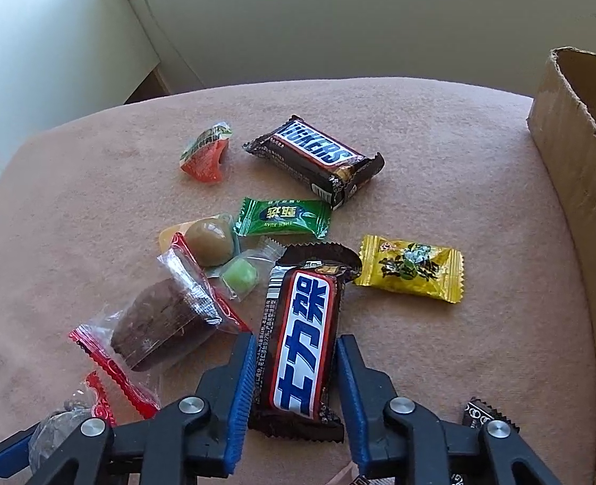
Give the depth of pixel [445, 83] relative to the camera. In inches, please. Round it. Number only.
8

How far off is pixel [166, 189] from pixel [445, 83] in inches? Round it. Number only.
8

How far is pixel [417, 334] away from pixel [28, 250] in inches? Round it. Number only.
12

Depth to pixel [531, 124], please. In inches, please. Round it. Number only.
6

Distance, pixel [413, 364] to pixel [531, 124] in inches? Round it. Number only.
6

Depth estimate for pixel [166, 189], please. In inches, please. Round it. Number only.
8

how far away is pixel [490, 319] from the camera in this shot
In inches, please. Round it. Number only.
5

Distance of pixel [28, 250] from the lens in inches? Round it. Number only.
8

